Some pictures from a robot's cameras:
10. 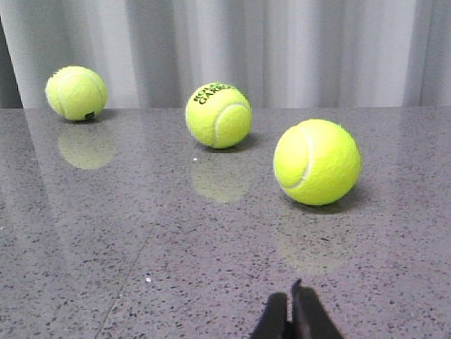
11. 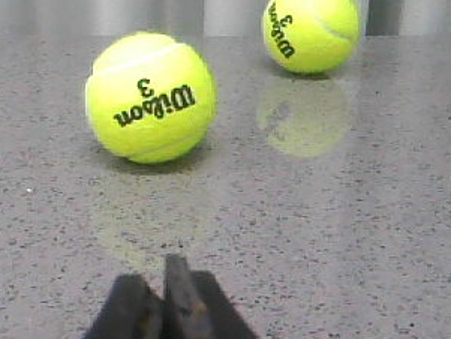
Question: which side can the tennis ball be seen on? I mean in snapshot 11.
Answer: Left

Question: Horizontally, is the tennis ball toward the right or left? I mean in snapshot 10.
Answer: Right

